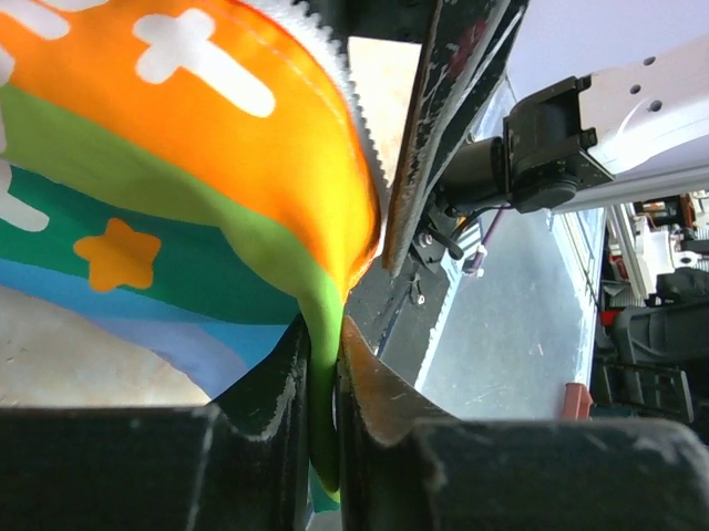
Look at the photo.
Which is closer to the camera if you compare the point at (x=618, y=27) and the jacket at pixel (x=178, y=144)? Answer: The jacket at pixel (x=178, y=144), I think.
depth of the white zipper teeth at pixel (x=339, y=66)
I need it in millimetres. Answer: Around 108 millimetres.
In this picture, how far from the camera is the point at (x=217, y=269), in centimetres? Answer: Roughly 16.1 centimetres.
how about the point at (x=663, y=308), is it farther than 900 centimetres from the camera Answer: No.
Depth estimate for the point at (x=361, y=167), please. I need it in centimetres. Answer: I'd say 11.5 centimetres.
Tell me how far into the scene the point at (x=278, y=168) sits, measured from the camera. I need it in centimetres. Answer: Estimated at 9.7 centimetres.
